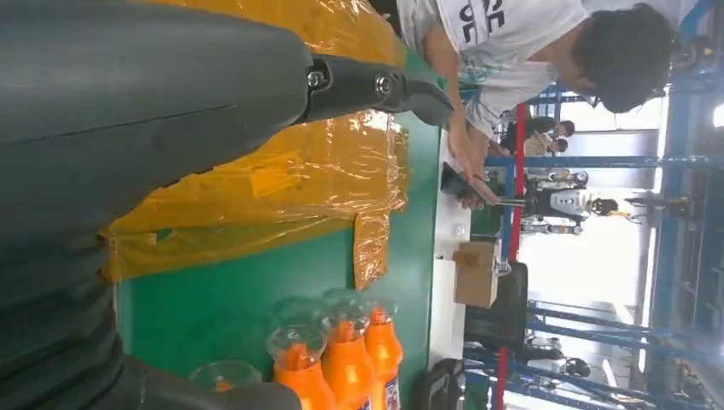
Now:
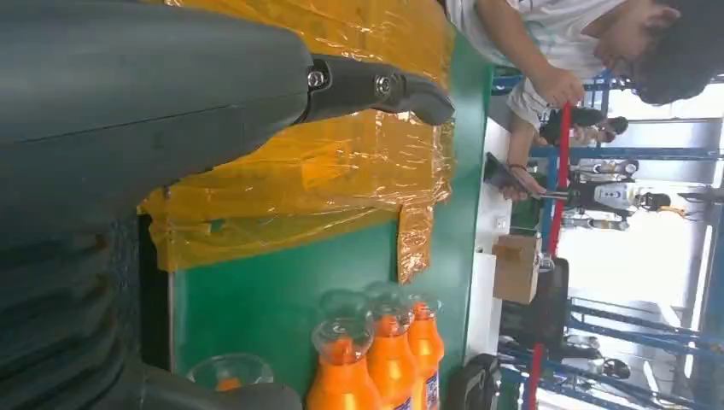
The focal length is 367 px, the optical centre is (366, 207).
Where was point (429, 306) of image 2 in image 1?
[387, 311]
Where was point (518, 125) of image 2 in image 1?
[474, 134]
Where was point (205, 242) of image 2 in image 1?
[150, 251]
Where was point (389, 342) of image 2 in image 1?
[346, 347]
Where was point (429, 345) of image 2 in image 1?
[388, 349]
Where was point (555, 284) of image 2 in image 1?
[515, 287]
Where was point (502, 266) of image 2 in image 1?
[463, 272]
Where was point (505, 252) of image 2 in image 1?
[464, 258]
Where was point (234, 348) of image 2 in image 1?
[184, 357]
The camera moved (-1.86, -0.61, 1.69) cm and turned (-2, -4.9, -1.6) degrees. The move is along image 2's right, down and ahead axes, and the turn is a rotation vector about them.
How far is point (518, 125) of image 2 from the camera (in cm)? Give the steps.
In image 1: (474, 134)
Lens distortion: small
With the camera's turn undone = (474, 134) rotated by (2, 4.9, 1.6) degrees = (512, 122)
Shift in x = 512 - 518 = -6 px, too small to triangulate
Depth by eye ~ 111.7 cm
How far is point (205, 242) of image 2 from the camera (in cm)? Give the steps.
In image 1: (150, 251)
Lens distortion: small
With the camera's turn undone = (150, 251) rotated by (2, 4.9, 1.6) degrees = (190, 231)
Shift in x = 190 - 205 = -15 px
Pixels from centre = 190 - 366 = -176 px
Depth = (focal length * move right - pixels from centre * move ahead) / shift = (367 * (-1.86) - (-176) * 1.69) / (-15) = (-682.62 - (-297.44)) / (-15) = -385.18 / (-15) = 25.7 cm
